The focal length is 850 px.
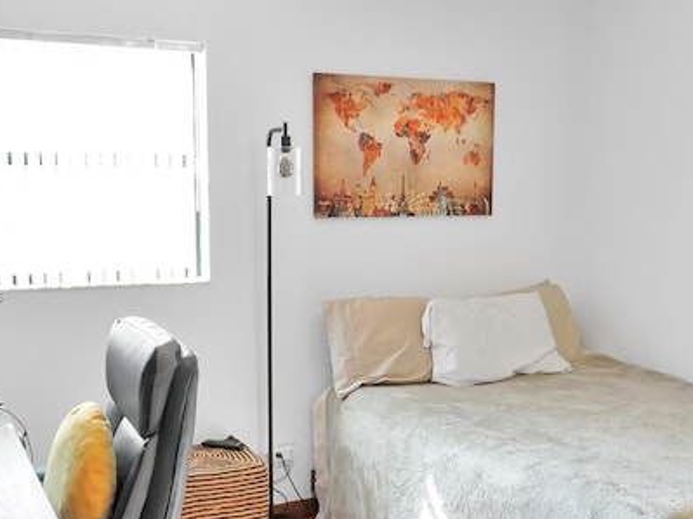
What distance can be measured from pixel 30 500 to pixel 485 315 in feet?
7.85

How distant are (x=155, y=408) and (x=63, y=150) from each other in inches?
69.2

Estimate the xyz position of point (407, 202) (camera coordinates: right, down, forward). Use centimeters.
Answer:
(28, -26, 390)

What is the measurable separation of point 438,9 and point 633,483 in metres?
2.39

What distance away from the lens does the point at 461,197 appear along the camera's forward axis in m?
4.02

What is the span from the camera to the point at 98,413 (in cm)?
205

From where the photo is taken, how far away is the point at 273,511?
369 centimetres

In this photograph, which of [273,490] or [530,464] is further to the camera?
[273,490]

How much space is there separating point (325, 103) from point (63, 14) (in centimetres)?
110

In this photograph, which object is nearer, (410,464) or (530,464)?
(530,464)

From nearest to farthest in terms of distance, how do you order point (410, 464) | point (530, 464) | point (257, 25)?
point (530, 464), point (410, 464), point (257, 25)

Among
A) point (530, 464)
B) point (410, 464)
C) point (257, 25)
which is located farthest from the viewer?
point (257, 25)

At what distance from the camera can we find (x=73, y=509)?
6.17 feet

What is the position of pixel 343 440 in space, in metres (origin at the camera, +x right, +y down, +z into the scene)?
(-0.01, 0.74, 3.47)

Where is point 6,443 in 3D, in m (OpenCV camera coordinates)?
(-0.87, 0.47, 2.15)

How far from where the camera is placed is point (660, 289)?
384 centimetres

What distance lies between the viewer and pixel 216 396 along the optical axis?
140 inches

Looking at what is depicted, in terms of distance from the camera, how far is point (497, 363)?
363 centimetres

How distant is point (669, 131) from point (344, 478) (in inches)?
81.3

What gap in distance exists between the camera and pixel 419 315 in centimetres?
369

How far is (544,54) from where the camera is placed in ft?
13.7

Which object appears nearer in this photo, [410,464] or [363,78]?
[410,464]

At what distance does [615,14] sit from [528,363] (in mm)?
1687
